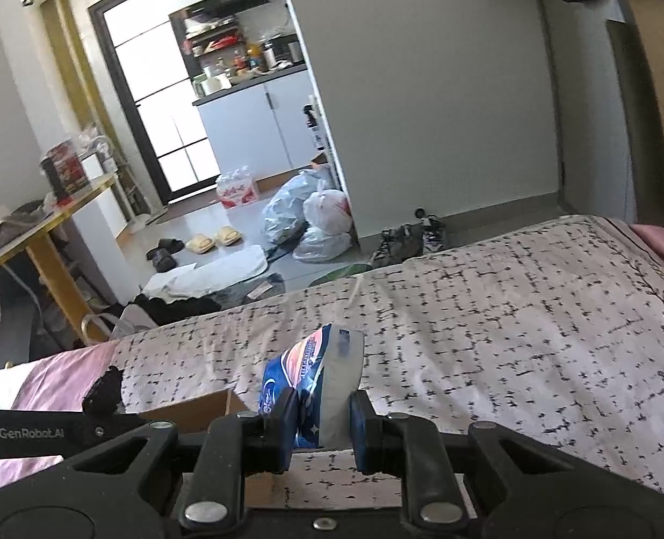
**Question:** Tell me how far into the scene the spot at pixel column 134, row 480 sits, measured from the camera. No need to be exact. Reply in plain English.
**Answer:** The camera is 6 centimetres from the spot at pixel column 134, row 480.

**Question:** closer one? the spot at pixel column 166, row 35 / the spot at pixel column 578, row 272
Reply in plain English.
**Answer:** The spot at pixel column 578, row 272.

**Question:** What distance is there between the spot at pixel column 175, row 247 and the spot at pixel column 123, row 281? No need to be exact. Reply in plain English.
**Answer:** Somewhere around 51 centimetres.

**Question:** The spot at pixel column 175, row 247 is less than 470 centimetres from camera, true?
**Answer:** yes

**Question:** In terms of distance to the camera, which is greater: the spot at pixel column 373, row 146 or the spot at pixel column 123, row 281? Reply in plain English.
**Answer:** The spot at pixel column 123, row 281 is deeper.

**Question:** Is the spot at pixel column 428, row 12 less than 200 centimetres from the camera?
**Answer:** yes

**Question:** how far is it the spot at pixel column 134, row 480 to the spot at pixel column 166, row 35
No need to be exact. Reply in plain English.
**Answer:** About 342 centimetres apart.

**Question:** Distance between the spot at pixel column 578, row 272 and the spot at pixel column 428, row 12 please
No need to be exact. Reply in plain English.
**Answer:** Around 119 centimetres, point to point.

